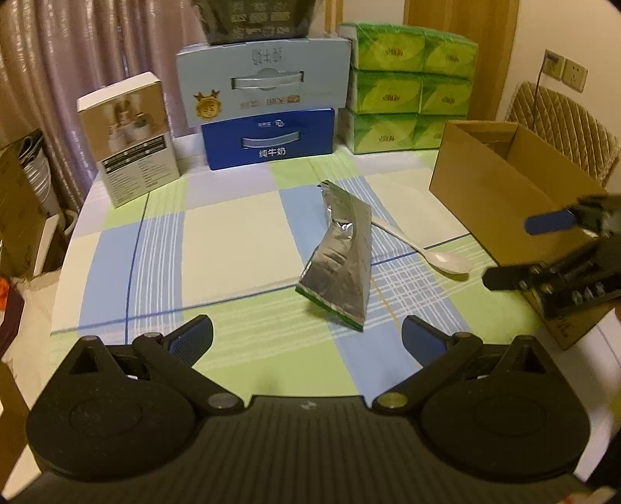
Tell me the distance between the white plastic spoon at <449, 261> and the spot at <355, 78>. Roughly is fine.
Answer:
31 centimeters
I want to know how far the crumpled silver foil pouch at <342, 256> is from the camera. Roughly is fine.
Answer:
27 centimeters
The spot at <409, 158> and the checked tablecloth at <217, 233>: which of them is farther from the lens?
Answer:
the spot at <409, 158>
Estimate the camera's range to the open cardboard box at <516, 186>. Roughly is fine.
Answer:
27 centimeters
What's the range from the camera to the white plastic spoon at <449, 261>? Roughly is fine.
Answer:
33 centimeters
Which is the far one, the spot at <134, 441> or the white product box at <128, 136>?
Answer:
the white product box at <128, 136>
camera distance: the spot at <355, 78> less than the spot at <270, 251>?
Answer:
no
